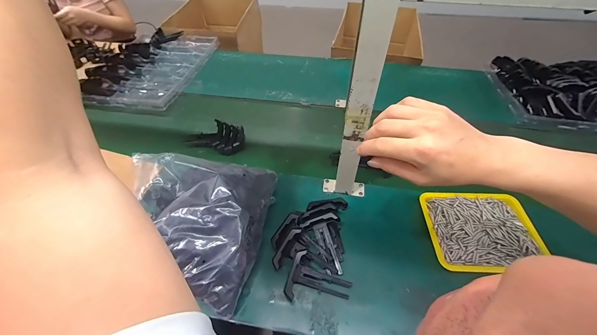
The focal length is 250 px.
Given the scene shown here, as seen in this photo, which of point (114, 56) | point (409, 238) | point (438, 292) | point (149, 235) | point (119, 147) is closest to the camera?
point (149, 235)

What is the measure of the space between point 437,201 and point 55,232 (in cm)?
62.2

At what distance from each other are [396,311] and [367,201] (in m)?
0.23

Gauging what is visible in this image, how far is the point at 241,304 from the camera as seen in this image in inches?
18.34

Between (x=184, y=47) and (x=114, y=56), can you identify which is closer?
(x=114, y=56)

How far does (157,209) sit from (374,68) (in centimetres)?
54.5

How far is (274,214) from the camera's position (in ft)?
1.89

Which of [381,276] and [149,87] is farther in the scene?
[149,87]

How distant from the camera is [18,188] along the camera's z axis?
116mm

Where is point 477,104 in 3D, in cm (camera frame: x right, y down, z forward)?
(63.8, -22.6, 89.2)

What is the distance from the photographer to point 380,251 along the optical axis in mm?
530

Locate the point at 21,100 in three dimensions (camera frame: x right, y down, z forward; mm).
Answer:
(-137, -33, 124)

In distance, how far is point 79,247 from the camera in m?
0.12

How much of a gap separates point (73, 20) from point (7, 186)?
1423mm

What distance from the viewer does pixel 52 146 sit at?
13.5cm

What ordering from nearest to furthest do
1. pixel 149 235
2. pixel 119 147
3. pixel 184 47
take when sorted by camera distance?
1. pixel 149 235
2. pixel 119 147
3. pixel 184 47

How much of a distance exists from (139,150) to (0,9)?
675 millimetres

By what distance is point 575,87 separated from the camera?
791 millimetres

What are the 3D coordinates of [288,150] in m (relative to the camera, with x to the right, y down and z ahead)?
(-0.029, -0.049, 0.714)

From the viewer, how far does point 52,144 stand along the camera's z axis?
5.33 inches

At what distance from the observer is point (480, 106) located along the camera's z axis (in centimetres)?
88.0

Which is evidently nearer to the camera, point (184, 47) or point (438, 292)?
point (438, 292)

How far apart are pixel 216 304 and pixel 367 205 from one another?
37.7 centimetres
